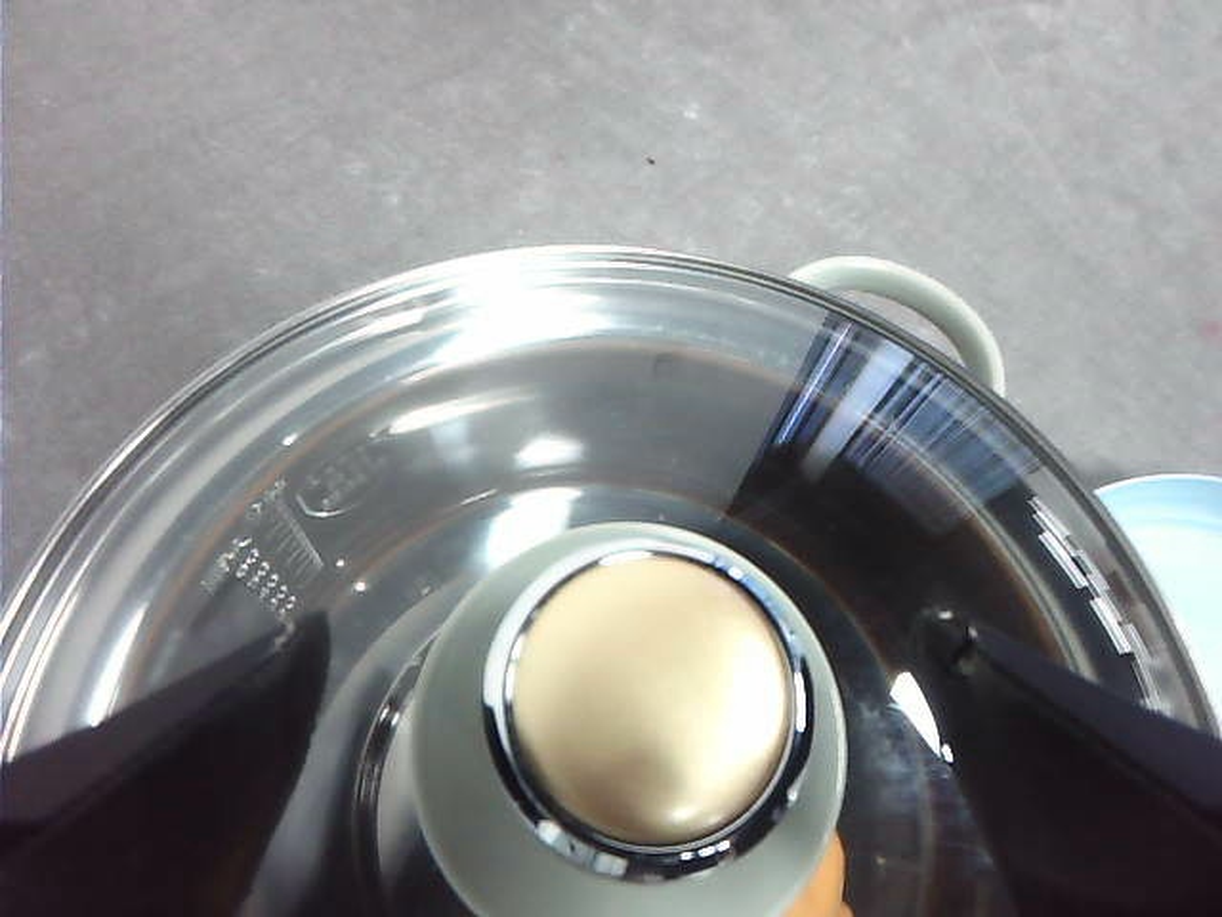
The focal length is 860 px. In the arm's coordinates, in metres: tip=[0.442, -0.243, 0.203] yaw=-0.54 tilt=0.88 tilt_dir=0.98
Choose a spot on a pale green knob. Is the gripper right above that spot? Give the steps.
Pale green knob: at (638, 713)
Going straight down, the gripper lands at: (624, 634)
Offset right in the picture: about 0.002 m
Offset up in the picture: about -0.013 m
Picture right, in the arm's axes = (cos(yaw), sin(yaw)) = (cos(-0.54), sin(-0.54)) = (0.858, -0.514)
Picture up, in the arm's axes = (-sin(yaw), cos(yaw)) = (0.514, 0.858)
Move = offset right * picture right + offset up * picture up = 0.002 * (0.858, -0.514) + (-0.013) * (0.514, 0.858) = (-0.005, -0.012) m
Target = tip + move = (0.442, -0.243) + (-0.005, -0.012) = (0.437, -0.255) m
Distance to move = sqrt((-0.005)^2 + (-0.012)^2) = 0.013 m
Lined up (within 0.02 m)? 0.013 < 0.02, so yes
